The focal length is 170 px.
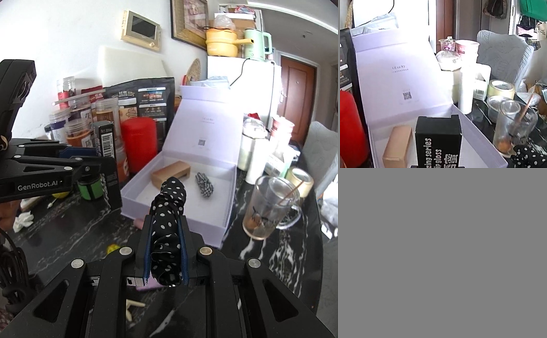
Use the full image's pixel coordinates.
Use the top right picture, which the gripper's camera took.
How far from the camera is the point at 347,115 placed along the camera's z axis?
0.270 metres

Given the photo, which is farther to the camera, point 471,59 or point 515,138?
point 471,59

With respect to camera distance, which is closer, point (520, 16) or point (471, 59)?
point (471, 59)

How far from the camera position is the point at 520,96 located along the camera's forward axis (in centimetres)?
186.3

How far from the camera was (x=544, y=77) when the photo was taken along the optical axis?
6.229ft

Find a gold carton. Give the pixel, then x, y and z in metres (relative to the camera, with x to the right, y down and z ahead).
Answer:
(396,148), at (-0.093, 0.125, 0.311)

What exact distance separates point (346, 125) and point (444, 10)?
393.3cm

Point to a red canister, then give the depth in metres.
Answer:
[342,128], 0.259 metres

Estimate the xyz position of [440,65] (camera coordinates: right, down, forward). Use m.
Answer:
(-0.008, -0.054, 0.492)

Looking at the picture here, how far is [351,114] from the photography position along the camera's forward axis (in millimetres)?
279

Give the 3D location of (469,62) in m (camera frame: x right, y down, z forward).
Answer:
(0.094, -0.082, 0.608)

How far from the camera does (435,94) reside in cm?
43.9

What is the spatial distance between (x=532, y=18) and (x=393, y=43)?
1894mm

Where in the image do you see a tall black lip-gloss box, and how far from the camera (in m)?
[438,158], 0.090 m

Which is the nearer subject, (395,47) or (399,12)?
(395,47)

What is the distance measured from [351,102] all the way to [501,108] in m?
0.298

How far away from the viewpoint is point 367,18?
0.918 meters

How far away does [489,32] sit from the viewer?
37.72 inches

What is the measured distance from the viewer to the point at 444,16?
12.494 feet

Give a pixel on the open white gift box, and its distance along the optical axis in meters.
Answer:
(489, 149), 0.313 meters

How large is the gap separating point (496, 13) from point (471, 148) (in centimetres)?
214.8
